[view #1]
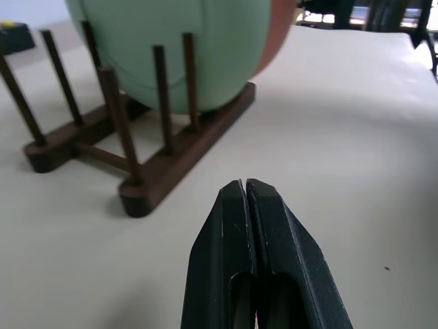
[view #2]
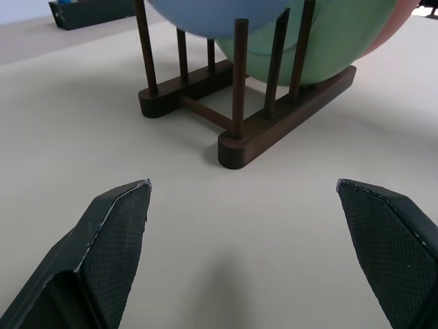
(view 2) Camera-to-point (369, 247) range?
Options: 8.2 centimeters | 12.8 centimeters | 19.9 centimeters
8.2 centimeters
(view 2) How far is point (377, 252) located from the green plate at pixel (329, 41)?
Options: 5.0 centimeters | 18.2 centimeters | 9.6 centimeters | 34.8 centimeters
18.2 centimeters
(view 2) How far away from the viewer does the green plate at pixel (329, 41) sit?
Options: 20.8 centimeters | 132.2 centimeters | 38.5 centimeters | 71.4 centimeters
20.8 centimeters
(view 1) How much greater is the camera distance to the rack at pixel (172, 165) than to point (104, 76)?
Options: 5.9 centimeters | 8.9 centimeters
5.9 centimeters
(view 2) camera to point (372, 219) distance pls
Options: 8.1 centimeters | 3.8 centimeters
8.1 centimeters
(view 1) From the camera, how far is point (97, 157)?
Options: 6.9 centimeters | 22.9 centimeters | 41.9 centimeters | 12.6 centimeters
22.9 centimeters
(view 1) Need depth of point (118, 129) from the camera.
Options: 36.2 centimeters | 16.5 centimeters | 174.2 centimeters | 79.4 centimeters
16.5 centimeters
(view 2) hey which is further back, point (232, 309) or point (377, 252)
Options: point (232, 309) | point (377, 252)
point (232, 309)
